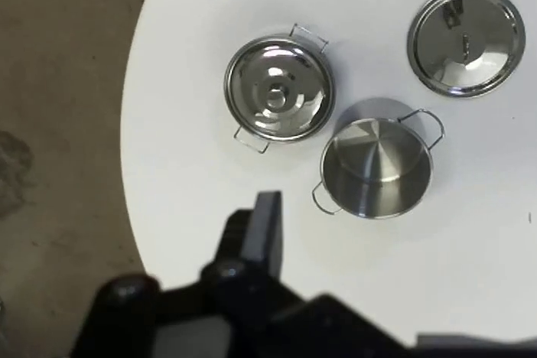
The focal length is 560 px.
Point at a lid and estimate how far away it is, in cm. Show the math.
Pixel: (468, 27)
Edge pixels: (423, 83), (507, 0)
Size in pixels = sqrt((507 - 423)**2 + (83 - 0)**2) = 118 px
Physical size ~ 9.8 cm
Distance = focal length * physical size / size in pixels = 560 * 9.8 / 118 = 46.5 cm
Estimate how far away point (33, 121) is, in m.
1.503
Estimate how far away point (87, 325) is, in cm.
9.7
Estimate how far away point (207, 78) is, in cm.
54.4
